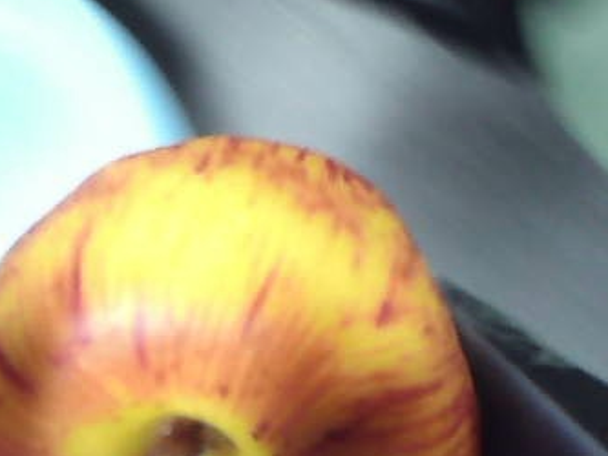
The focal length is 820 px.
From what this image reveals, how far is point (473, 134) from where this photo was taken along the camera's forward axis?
0.853 ft

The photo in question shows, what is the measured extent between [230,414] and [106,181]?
0.031 metres

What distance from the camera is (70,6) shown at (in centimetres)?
24.6

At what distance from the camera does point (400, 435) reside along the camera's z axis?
0.293 ft

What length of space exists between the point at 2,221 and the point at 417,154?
0.136 m

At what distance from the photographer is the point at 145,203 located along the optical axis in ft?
0.298

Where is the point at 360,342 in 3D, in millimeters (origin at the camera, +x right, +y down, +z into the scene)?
(6, 12, 88)

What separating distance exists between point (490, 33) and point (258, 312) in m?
0.184

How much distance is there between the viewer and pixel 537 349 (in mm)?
115

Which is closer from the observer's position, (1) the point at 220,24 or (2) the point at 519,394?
(2) the point at 519,394

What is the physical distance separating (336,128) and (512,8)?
6.3 centimetres

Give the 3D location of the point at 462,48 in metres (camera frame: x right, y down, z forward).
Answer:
(0.050, -0.057, 0.261)

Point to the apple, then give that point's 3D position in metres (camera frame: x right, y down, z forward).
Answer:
(209, 367), at (-0.010, 0.014, 0.084)

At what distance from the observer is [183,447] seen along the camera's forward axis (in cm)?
8.9

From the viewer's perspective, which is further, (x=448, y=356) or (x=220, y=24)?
(x=220, y=24)

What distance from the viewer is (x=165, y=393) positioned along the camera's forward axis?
84 millimetres

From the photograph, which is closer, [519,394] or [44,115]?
[519,394]

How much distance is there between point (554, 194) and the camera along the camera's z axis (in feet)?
0.845
